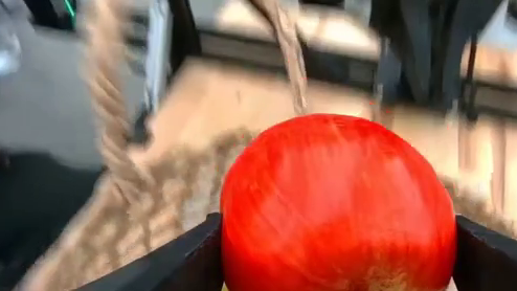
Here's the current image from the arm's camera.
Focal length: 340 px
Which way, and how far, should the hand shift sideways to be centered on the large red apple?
0.4 centimetres left.
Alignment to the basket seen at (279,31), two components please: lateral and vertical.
2.8 centimetres left / 6.2 centimetres up.
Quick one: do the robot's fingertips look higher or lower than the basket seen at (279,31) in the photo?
Lower.
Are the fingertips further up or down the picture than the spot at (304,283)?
Up.
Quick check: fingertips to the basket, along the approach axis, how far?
11.0 centimetres.
